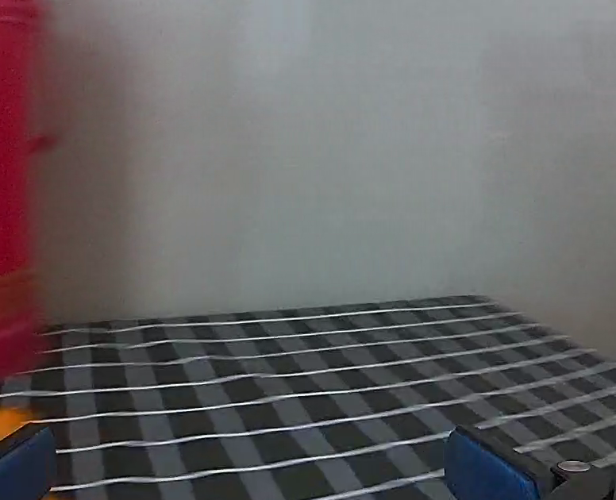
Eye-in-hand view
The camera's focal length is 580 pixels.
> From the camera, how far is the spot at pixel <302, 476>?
0.309 m
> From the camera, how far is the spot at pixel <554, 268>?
0.770 m
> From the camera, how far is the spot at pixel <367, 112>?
0.610 m
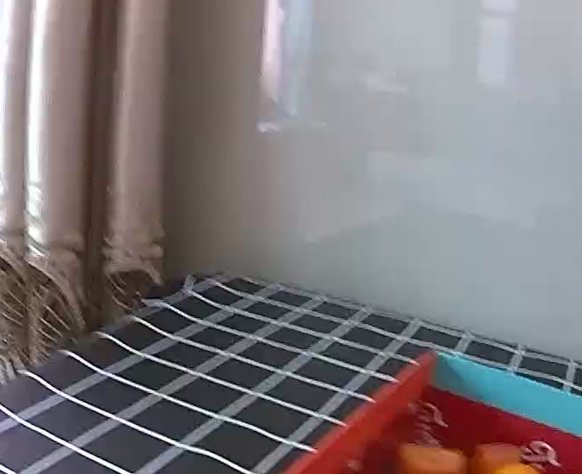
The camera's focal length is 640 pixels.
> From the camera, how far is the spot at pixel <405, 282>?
0.581 m
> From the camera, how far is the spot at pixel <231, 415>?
0.360 m
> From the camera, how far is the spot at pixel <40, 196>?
0.550 m
